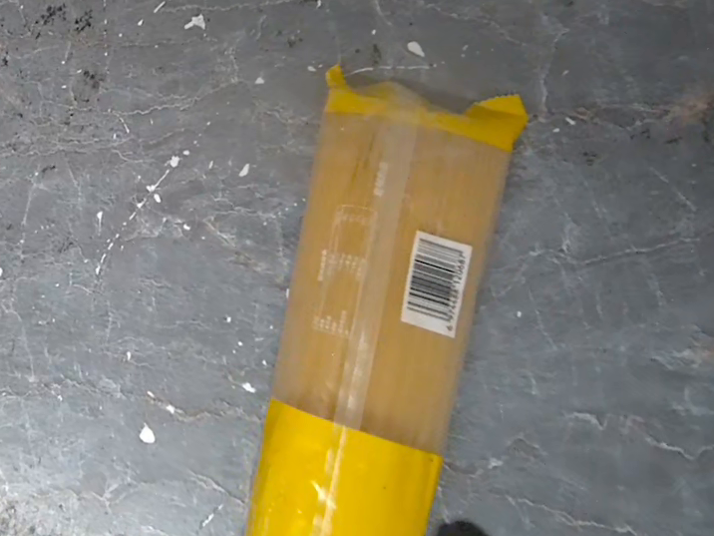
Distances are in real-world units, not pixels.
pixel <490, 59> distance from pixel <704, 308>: 0.14 m
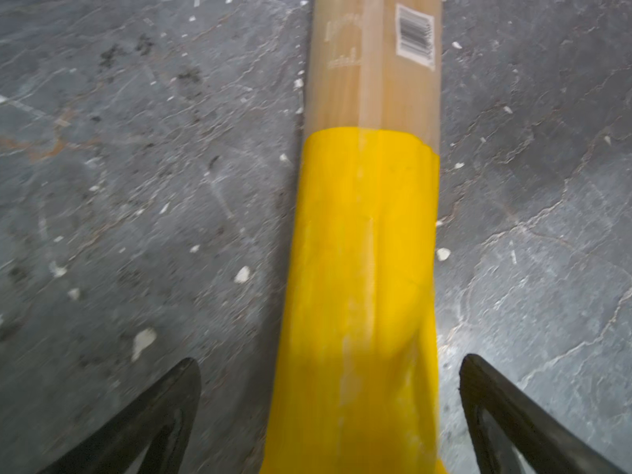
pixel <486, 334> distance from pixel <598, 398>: 0.07 m
